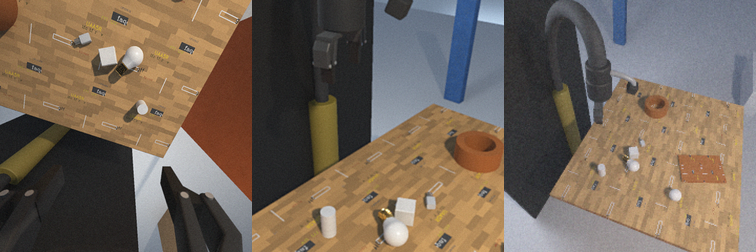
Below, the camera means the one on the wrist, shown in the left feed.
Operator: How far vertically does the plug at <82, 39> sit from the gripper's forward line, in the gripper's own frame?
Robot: 15.6 cm up.
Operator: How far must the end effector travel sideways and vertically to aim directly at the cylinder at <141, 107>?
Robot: 5.2 cm to the right and 0.1 cm up.
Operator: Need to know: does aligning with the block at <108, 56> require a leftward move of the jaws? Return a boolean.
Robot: True
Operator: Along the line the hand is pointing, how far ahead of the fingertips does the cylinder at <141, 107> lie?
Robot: 24.7 cm.
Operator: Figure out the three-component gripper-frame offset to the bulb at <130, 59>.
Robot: 2.3 cm to the right, 10.9 cm up and 25.7 cm forward.
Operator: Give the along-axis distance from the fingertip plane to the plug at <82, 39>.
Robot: 28.4 cm.
